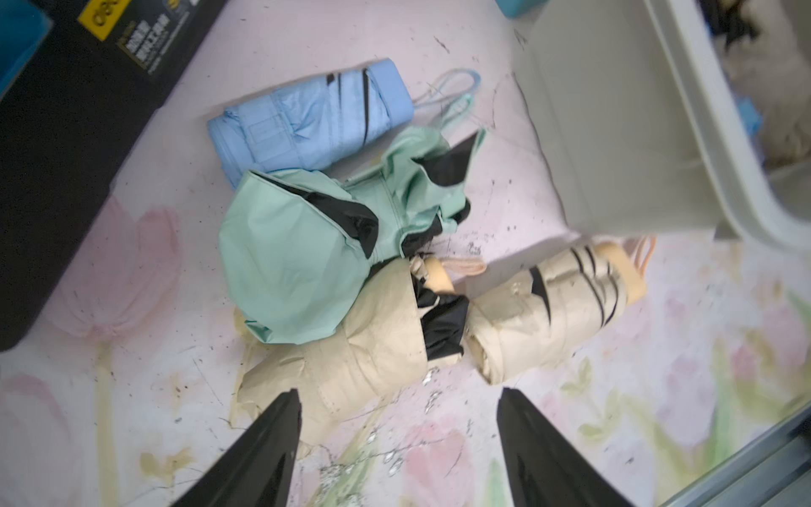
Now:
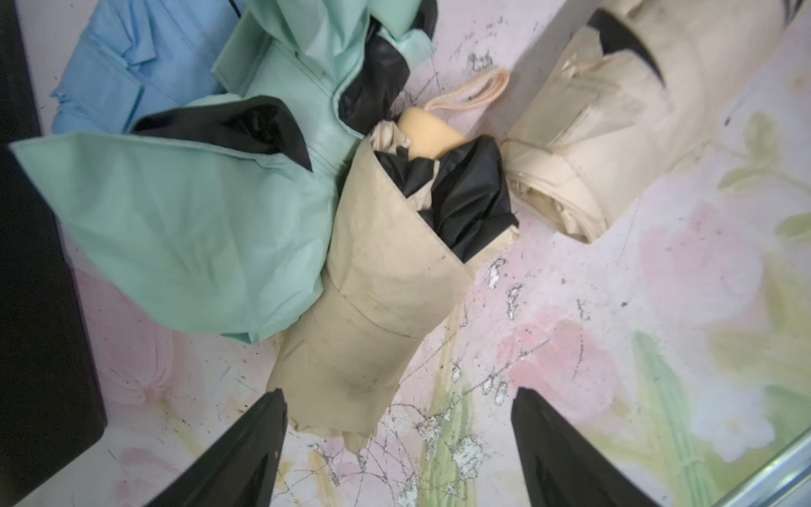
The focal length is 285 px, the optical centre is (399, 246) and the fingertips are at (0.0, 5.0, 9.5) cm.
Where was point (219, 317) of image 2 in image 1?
[273, 316]
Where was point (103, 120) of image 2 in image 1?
[254, 148]
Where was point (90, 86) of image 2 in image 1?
[259, 125]
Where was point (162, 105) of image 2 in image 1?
[292, 162]
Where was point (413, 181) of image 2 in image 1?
[422, 301]
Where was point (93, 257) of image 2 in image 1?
[224, 237]
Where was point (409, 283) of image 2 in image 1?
[395, 357]
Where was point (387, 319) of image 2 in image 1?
[371, 372]
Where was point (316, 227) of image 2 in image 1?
[353, 292]
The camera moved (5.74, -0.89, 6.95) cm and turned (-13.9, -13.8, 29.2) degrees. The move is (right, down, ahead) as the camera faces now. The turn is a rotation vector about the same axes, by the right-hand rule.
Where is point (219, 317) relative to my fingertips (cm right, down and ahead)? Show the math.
Same point in image 1: (273, 316)
Lens distortion: small
With the camera's turn undone = (273, 316) rotated by (13.9, 13.8, -29.2) degrees = (378, 277)
Parallax in x = 378 - 219 = 159 px
Pixels from centre = 378 - 399 = -21 px
Depth = (focal length * move right - pixels from centre * move ahead) / parallax = (285 * 5.74 - (-21) * 6.95) / 159 = (1635.9 - (-145.95)) / 159 = 1781.85 / 159 = 11.2 cm
Right of the camera: about -7.1 cm
Down from the camera: about 2.6 cm
Offset = (right, down, depth) - fingertips = (-7.1, 2.6, 11.2) - (0.0, 5.0, 9.5) = (-7.1, -2.4, 1.7) cm
Between the fingers? no
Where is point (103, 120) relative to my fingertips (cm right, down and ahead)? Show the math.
Same point in image 1: (254, 148)
Lens distortion: small
With the camera's turn undone = (254, 148) rotated by (13.9, 13.8, -29.2) degrees = (278, 150)
Parallax in x = 278 - 103 = 175 px
Pixels from centre = 278 - 399 = -121 px
Depth = (focal length * move right - pixels from centre * move ahead) / parallax = (285 * 5.74 - (-121) * 6.95) / 175 = (1635.9 - (-840.95)) / 175 = 2476.85 / 175 = 14.2 cm
Right of the camera: about -14.8 cm
Down from the camera: about -5.9 cm
Offset = (right, down, depth) - fingertips = (-14.8, -5.9, 14.2) - (0.0, 5.0, 9.5) = (-14.8, -10.9, 4.7) cm
Between the fingers? no
